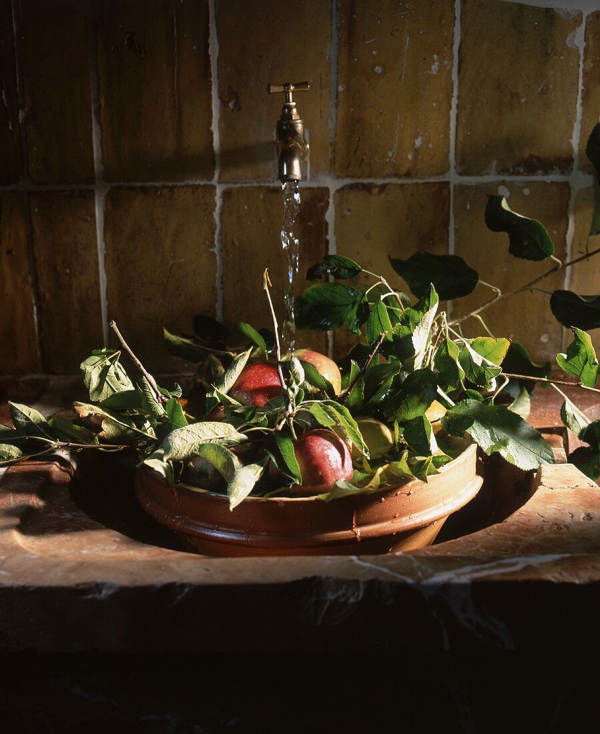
Could you tell me the width of the red apple @ (322, 461) in centimetres? No need to be exact. Return JSON.
Answer:
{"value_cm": 7}
Estimate depth: the terracotta bowl @ (314, 514). Give it in centimetres. No need to be exact. Return JSON.
Answer:
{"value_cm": 110}
how long the bowl rim @ (314, 498) is in centimetres? No need to be exact. Return JSON.
Answer:
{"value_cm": 35}
distance from camera to the bowl rim @ (314, 498) in centimetres? No need to be exact. Return JSON.
Answer:
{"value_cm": 109}
Estimate the actual length of the terracotta bowl @ (314, 514). Give it in centimetres. No need to be exact. Return JSON.
Answer:
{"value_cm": 34}
